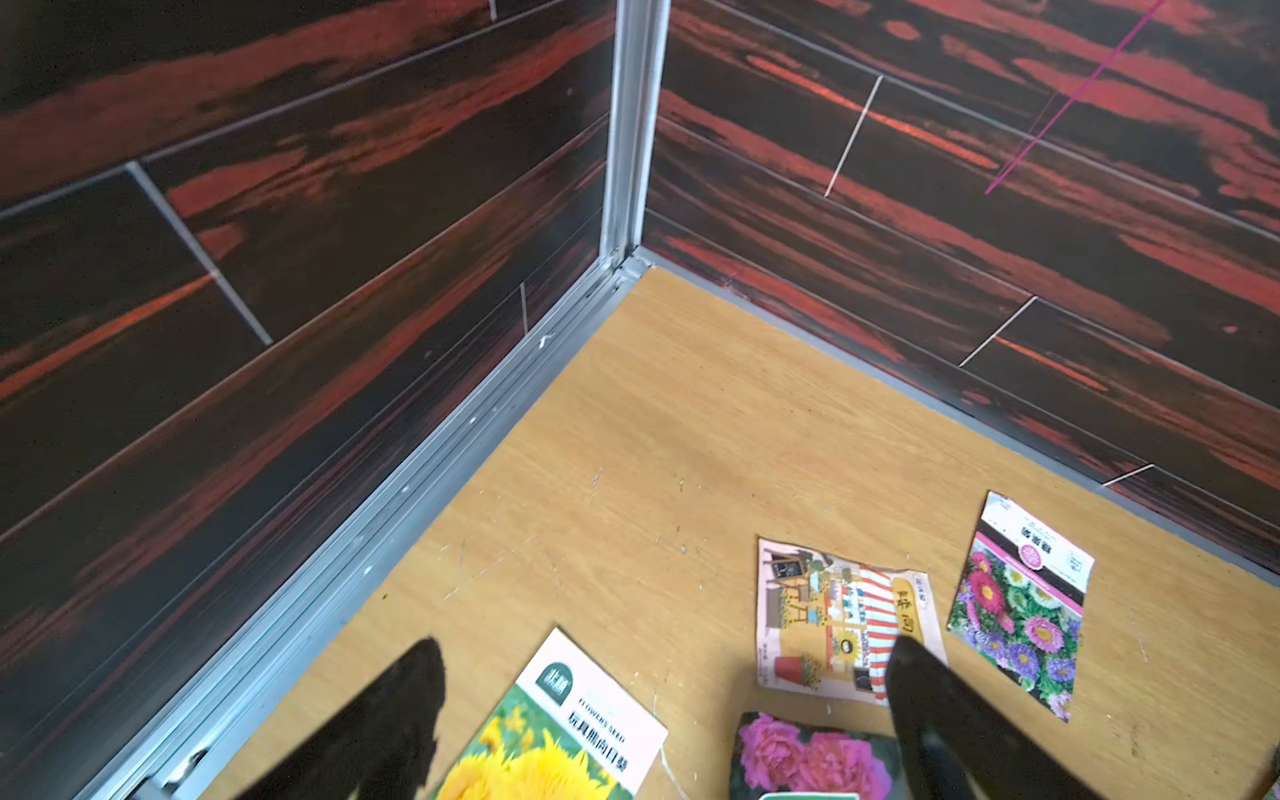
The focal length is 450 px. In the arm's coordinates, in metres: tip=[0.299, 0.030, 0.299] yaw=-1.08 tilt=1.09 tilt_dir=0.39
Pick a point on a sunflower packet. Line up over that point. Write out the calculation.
Sunflower packet: pixel (555, 733)
Going straight down, the gripper lands at: (581, 719)
Offset right in the image ≈ -0.018 m
Offset up in the image ≈ -0.008 m
Image right, in the arm's axes = (cos(yaw), sin(yaw)) = (cos(-1.08), sin(-1.08)) = (0.471, -0.882)
Image up, in the arm's axes = (-sin(yaw), cos(yaw)) = (0.882, 0.471)
Move = offset right * image right + offset up * image up = -0.018 * (0.471, -0.882) + (-0.008) * (0.882, 0.471) = (-0.016, 0.012) m
Target = tip + move = (0.299, 0.030) + (-0.016, 0.012) = (0.283, 0.042) m
Distance to move = sqrt((-0.016)^2 + 0.012^2) = 0.02000 m
Lined up before moving (within 0.02 m)? 0.02000 >= 0.02, so no
